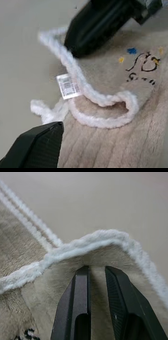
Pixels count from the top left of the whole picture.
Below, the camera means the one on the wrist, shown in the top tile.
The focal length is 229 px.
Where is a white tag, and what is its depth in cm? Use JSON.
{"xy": [68, 85], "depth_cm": 22.5}
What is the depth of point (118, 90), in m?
0.221
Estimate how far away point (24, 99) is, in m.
0.252
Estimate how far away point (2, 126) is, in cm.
23.2
